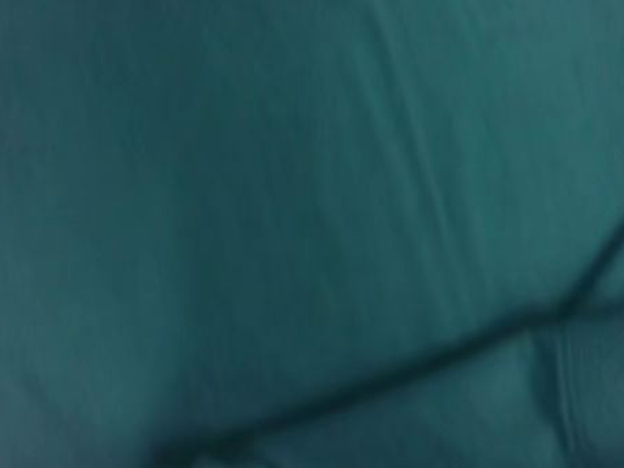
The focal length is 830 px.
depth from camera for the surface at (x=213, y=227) Approx. 270 mm.
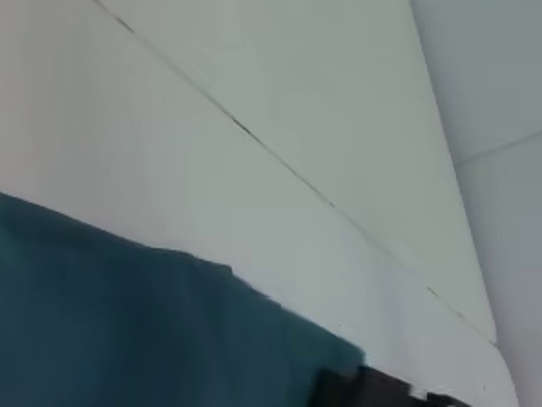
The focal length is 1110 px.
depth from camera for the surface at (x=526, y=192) Approx. 1012 mm.
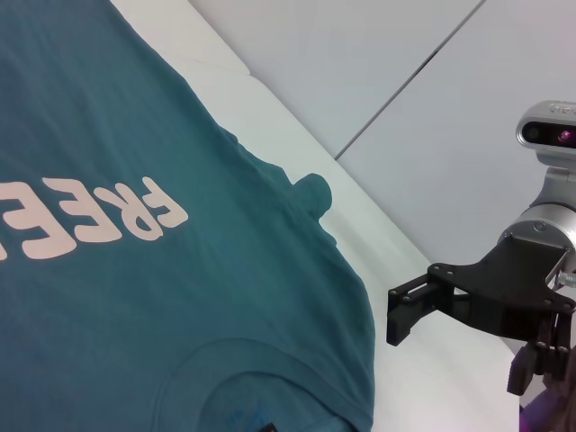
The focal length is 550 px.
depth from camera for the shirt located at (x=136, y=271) Approx. 336 mm.
